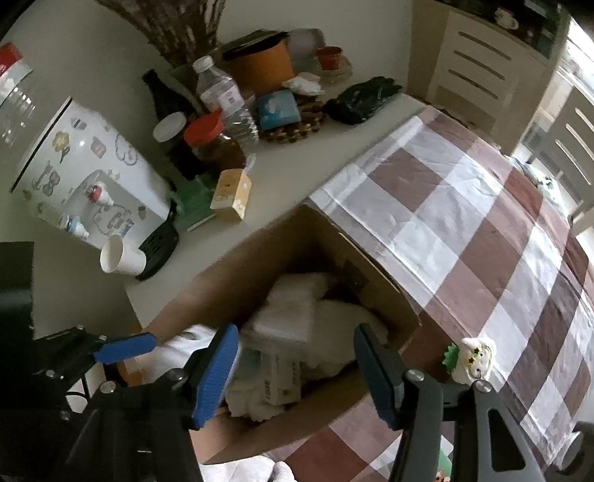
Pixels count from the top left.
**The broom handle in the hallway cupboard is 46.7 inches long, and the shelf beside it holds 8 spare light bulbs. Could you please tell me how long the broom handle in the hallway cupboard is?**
The broom handle is 46.7 inches long.

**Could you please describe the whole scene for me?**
A robot's gripper with blue pads is near a cardboard box holding pale, wrapped items. A table with a checked cloth is on the right, and a pale counter with bottles, jars and other household things runs along the wall. Light-coloured chairs stand in the background.

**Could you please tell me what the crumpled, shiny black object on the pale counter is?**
It looks like a black plastic bag.

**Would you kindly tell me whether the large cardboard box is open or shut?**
It is open.

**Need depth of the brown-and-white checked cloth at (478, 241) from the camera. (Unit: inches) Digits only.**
12.5

